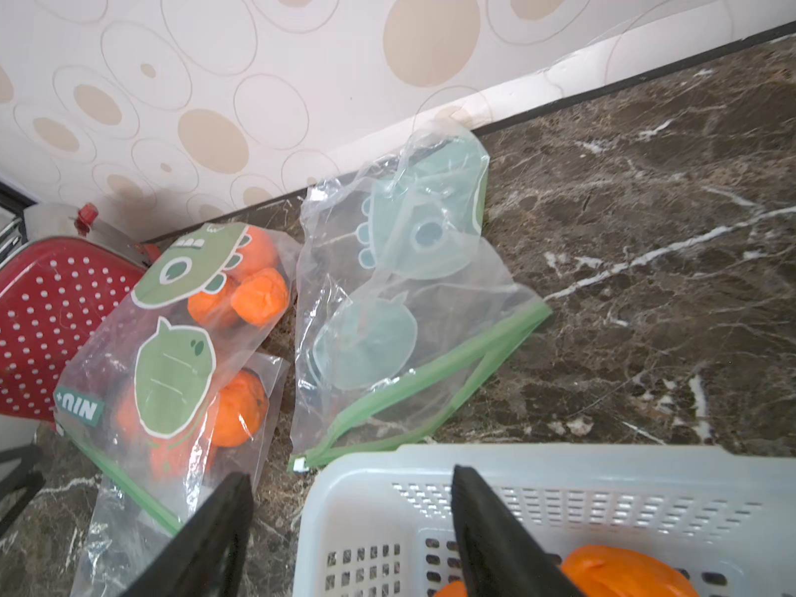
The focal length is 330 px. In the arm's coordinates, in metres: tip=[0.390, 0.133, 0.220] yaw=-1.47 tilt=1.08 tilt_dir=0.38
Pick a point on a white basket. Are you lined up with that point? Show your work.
White basket: pixel (391, 465)
Spot straight below the gripper: (476, 506)
Error right in the picture ~ -0.028 m
Error up in the picture ~ 0.017 m
Picture right, in the arm's axes = (cos(yaw), sin(yaw)) = (cos(-1.47), sin(-1.47)) = (0.101, -0.995)
Picture up, in the arm's axes = (-sin(yaw), cos(yaw)) = (0.995, 0.101)
Move = error right * picture right + error up * picture up = -0.028 * (0.101, -0.995) + 0.017 * (0.995, 0.101) = (0.014, 0.030) m
Goal = tip + move = (0.390, 0.133) + (0.014, 0.030) = (0.404, 0.163) m
Length of the move = sqrt(0.014**2 + 0.030**2) = 0.033 m
Lined up (within 0.02 m)? 0.033 >= 0.02, so no
